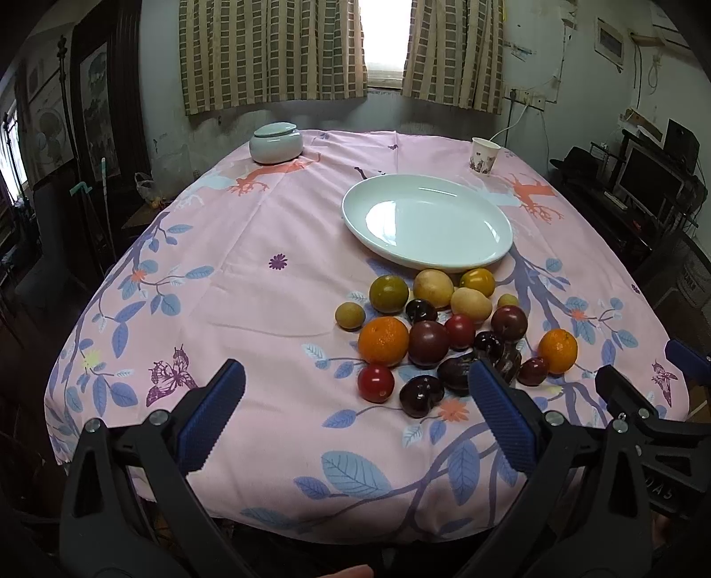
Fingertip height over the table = 10 centimetres
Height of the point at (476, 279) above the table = 3 centimetres
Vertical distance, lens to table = 22 centimetres
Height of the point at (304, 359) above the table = 0 centimetres
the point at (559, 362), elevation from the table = 2 centimetres
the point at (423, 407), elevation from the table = 2 centimetres
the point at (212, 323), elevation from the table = 0 centimetres
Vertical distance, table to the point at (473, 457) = 2 centimetres
